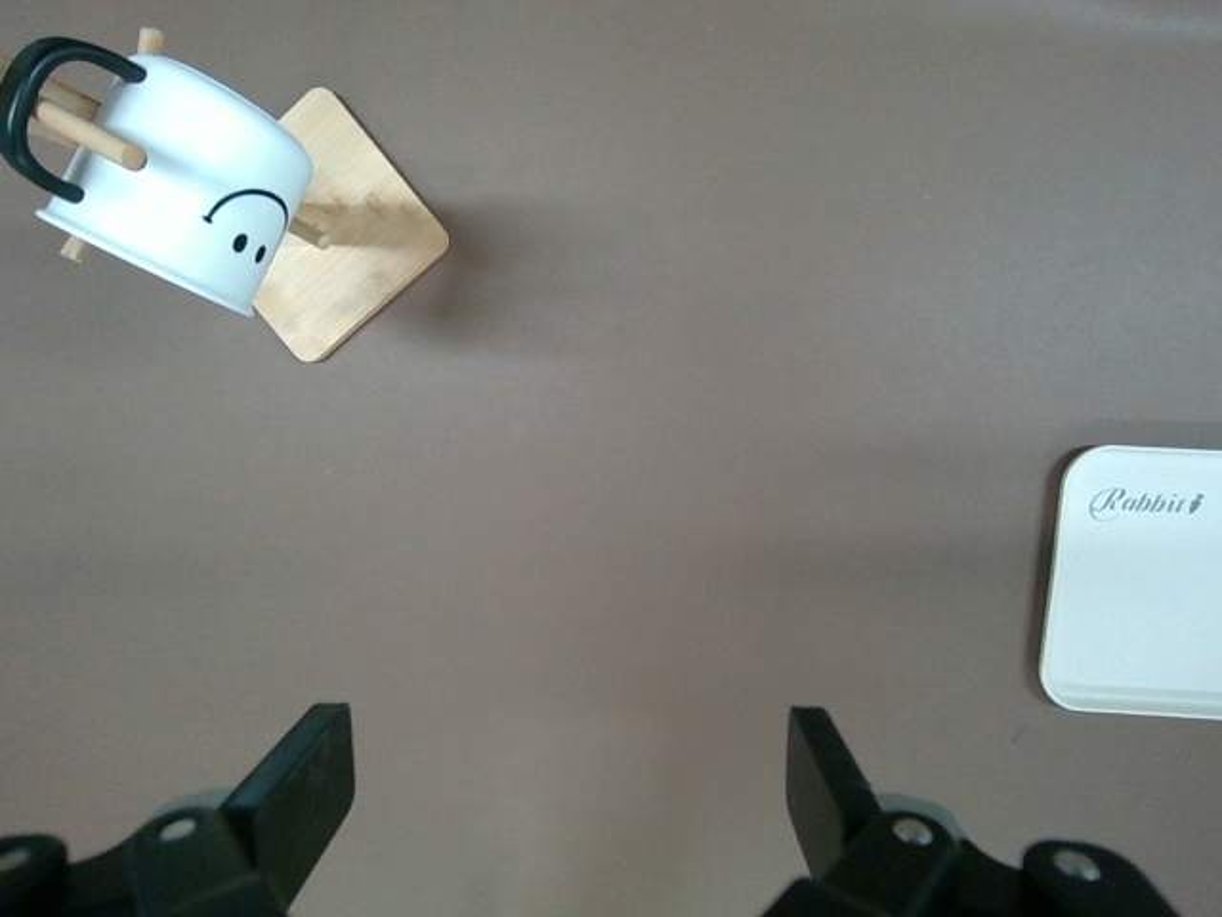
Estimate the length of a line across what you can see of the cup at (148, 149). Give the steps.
Actual span ≈ 8.6 cm
Edges: (103, 247), (187, 67)
Span in pixels = √((187 − 103)² + (247 − 67)²) = 199 px
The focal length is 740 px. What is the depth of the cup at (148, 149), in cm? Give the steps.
Distance from the camera = focal length × actual span ÷ span in pixels = 740 × 8.6 ÷ 199 = 32.0 cm
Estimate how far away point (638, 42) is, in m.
0.569
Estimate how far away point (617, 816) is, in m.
0.649
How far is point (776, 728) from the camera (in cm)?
63.2
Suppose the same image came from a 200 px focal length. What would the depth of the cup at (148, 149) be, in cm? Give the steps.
Distance from the camera = focal length × actual span ÷ span in pixels = 200 × 8.6 ÷ 199 = 8.6 cm
